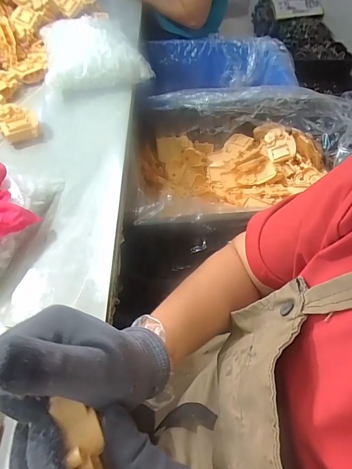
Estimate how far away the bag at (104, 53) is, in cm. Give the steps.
Endpoints: (45, 75), (154, 75)
True span: about 25.2 cm
Span in the image = 154 - 45 = 109 px
Focal length: about 310 px
Depth = focal length * true span / span in the image = 310 * 25.2 / 109 = 71.7 cm
